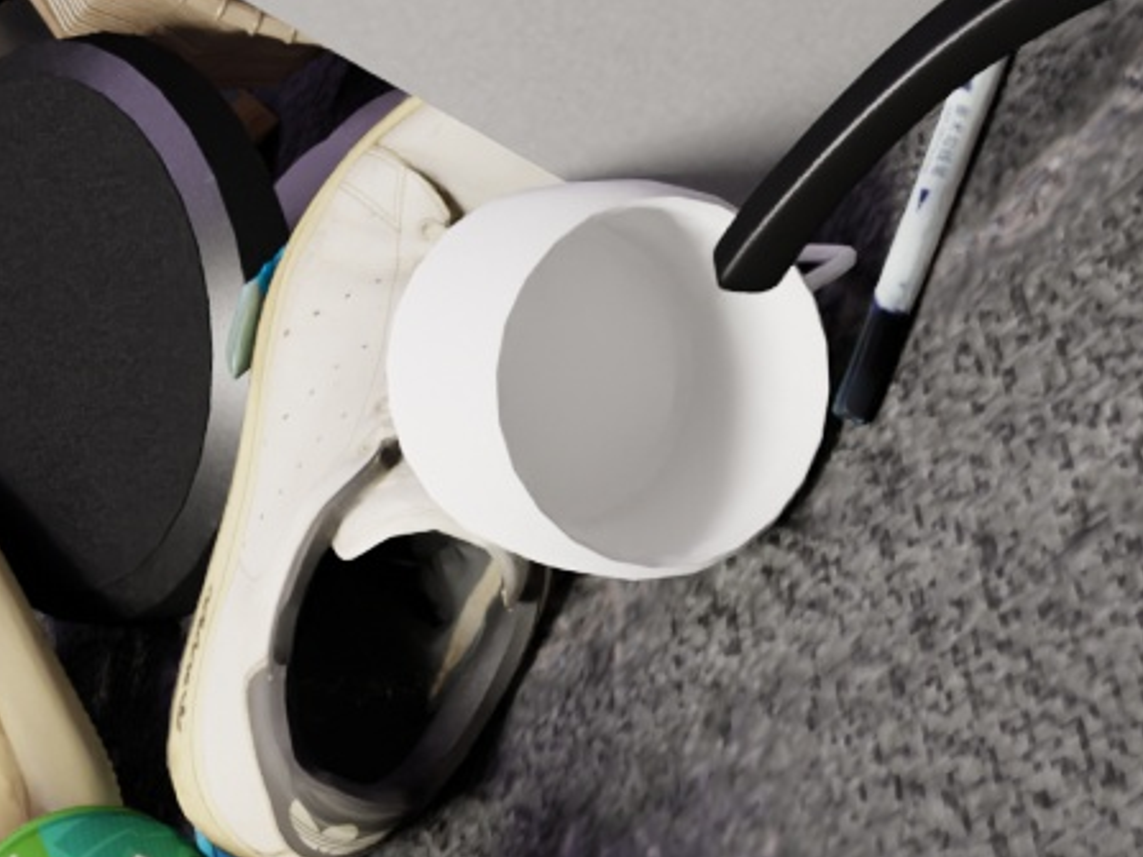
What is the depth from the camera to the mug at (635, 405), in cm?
56.9
